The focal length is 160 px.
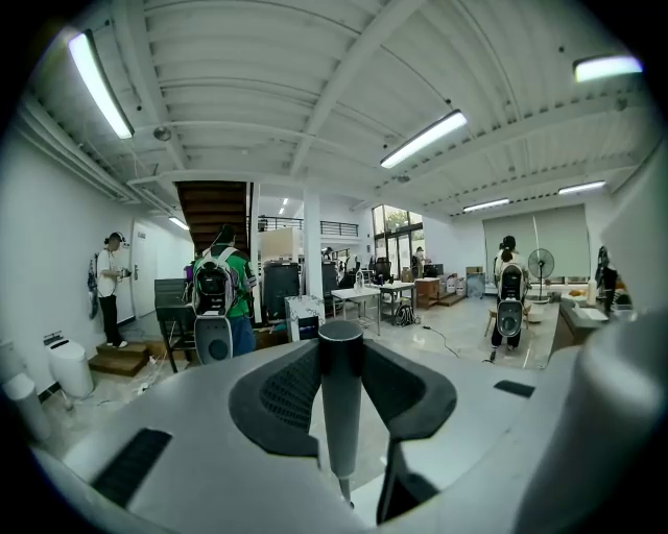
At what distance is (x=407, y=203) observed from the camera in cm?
385.0

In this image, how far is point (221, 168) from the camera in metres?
1.79

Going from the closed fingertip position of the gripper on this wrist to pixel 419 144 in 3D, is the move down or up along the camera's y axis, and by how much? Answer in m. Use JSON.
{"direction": "up", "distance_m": 1.452}

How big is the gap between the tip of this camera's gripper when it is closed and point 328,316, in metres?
2.93

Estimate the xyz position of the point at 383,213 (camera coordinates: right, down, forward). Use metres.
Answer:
(1.660, -1.907, 5.428)

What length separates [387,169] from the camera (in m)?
2.52

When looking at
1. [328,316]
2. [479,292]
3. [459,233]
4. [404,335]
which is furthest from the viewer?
[459,233]

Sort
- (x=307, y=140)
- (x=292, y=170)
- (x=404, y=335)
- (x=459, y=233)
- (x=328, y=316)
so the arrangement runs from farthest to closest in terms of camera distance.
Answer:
1. (x=459, y=233)
2. (x=328, y=316)
3. (x=404, y=335)
4. (x=292, y=170)
5. (x=307, y=140)

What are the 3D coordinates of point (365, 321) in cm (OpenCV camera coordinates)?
(50.6, 100.3, 271.6)

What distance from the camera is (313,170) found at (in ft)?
8.33

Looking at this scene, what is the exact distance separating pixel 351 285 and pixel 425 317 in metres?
1.85

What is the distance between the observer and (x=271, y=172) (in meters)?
2.14

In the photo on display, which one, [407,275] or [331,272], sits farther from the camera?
[407,275]

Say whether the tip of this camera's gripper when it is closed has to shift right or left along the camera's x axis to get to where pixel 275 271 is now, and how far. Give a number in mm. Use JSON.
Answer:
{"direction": "left", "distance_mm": 1028}

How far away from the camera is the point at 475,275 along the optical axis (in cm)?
423.7

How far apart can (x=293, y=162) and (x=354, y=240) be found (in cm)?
370.6

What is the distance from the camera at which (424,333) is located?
8.091 ft

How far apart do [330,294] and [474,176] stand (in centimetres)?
380.1

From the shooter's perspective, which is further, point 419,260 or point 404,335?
point 419,260

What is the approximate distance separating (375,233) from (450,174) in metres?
3.42

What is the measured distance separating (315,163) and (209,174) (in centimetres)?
168.4

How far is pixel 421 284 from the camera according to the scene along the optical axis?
3986 millimetres

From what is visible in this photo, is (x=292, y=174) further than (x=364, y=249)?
No

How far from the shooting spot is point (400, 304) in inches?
123.88

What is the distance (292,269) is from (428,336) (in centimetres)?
256.8

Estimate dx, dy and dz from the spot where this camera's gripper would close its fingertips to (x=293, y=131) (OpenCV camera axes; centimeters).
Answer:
(-48.0, -150.4, 126.1)

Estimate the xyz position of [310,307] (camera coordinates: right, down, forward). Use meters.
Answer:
(-0.350, 0.536, 1.991)
